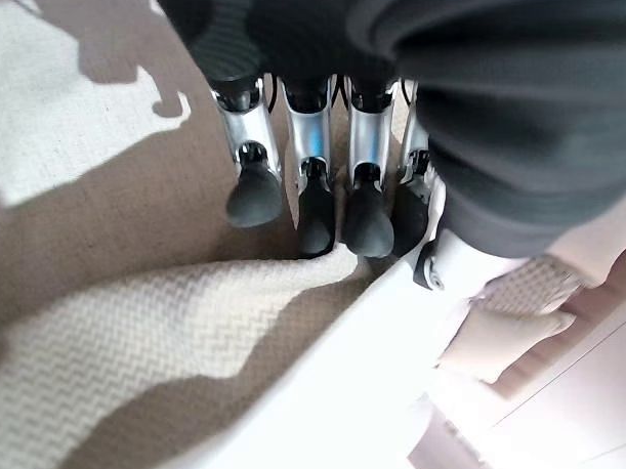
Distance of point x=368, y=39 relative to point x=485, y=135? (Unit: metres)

0.029 m

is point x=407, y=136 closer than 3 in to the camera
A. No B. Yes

A

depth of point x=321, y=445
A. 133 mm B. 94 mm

A

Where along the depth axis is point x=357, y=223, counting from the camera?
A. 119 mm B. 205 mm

A

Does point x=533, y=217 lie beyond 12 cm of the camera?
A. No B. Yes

A

